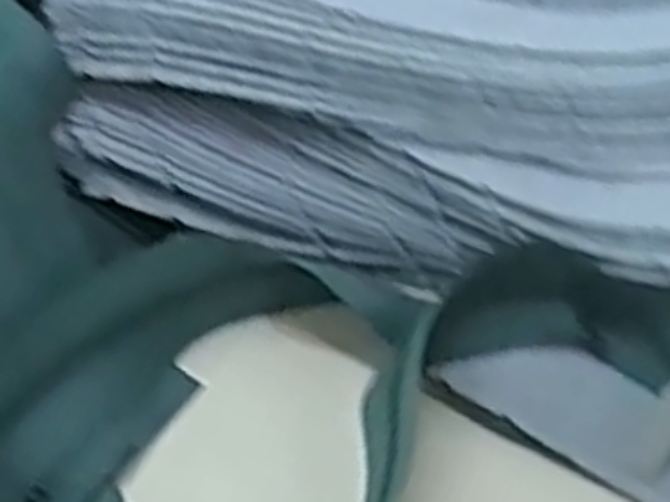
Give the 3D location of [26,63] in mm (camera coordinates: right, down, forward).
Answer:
(-85, -52, 328)

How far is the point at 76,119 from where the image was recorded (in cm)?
36.4

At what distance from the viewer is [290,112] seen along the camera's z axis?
0.359 meters

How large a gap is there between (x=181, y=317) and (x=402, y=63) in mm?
102

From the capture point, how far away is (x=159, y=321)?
0.354 meters

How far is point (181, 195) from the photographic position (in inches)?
14.73

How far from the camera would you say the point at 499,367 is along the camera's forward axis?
0.342 metres

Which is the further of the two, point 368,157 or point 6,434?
point 368,157

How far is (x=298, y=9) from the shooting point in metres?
0.358

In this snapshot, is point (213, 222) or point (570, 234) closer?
point (570, 234)

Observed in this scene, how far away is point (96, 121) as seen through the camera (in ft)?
1.198

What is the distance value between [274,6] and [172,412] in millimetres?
126

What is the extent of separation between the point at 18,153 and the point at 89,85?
44mm

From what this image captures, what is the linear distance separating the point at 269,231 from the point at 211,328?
1.44 inches

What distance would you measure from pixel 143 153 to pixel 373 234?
0.076 meters

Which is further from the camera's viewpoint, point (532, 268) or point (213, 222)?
point (213, 222)

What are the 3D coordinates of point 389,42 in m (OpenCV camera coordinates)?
(0.017, -0.065, 0.361)

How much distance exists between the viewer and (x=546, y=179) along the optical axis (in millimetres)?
346

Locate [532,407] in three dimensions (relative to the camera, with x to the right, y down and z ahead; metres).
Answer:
(0.057, 0.045, 0.340)

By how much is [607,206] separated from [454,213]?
4.7 centimetres

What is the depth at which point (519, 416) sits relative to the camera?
34.0 cm
